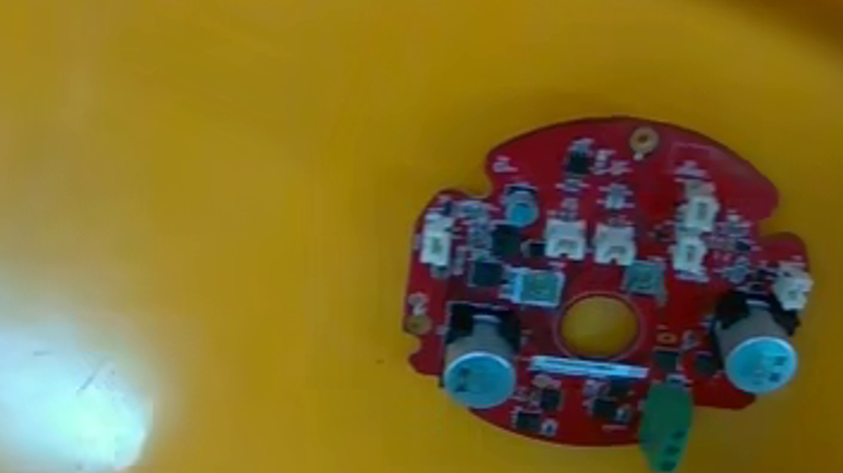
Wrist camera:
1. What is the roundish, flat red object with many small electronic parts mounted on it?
A circuit board
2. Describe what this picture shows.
A roundish red circuit board with two large silver-topped cylindrical components, white connectors and a green connector lies on a yellow surface, with a bright glare at the lower left.
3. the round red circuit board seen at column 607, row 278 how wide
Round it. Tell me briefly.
I'd estimate 9 cm.
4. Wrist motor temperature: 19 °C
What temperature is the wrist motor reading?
19 °C
